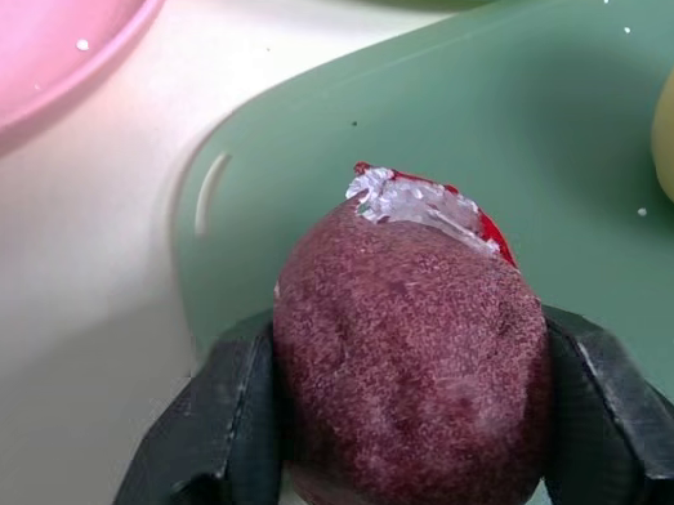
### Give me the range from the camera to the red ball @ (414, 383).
6.8 centimeters

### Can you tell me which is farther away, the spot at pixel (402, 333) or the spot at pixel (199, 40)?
the spot at pixel (199, 40)

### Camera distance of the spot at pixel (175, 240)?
13.2 centimeters

